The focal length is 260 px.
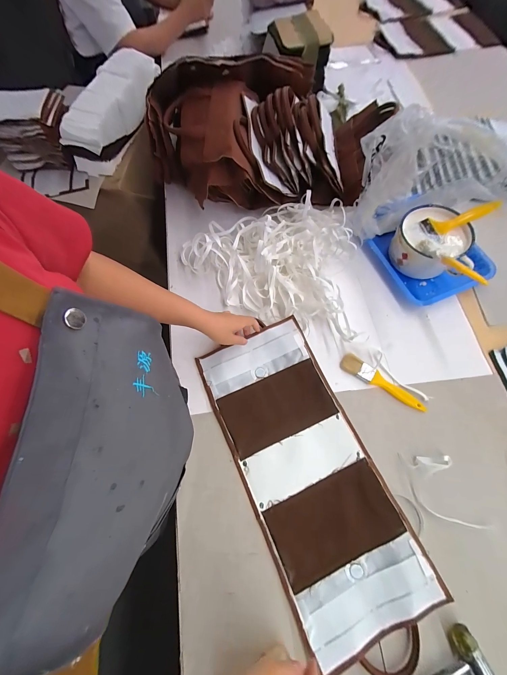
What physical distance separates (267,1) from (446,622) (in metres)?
1.561

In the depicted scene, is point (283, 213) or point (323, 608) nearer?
point (323, 608)

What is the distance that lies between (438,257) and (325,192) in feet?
1.046

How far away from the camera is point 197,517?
18.08 inches

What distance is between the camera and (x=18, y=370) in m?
0.159

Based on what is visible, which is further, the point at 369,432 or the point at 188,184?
the point at 188,184

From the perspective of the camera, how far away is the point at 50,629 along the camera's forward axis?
14.8 centimetres

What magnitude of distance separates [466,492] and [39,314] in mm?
665

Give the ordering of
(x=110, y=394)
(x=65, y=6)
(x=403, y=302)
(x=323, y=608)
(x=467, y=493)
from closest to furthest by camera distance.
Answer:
(x=110, y=394) < (x=323, y=608) < (x=467, y=493) < (x=403, y=302) < (x=65, y=6)

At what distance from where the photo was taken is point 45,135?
763 mm

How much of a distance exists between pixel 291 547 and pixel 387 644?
180 millimetres

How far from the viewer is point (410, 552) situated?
425mm

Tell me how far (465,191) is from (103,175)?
1.002m

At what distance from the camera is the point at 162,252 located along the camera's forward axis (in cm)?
111.2

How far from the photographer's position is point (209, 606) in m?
0.421

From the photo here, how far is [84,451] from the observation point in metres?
0.171

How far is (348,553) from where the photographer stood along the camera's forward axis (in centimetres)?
43.6

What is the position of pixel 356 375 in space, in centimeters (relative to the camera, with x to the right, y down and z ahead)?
(21.3, 7.9, 54.6)

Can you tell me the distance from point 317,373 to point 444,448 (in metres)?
0.270

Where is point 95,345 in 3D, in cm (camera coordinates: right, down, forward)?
(-11.5, 0.6, 19.1)

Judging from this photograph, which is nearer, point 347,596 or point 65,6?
point 347,596

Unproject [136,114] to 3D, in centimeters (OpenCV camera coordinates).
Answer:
(-36.9, -70.3, 82.8)

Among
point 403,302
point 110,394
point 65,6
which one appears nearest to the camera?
point 110,394
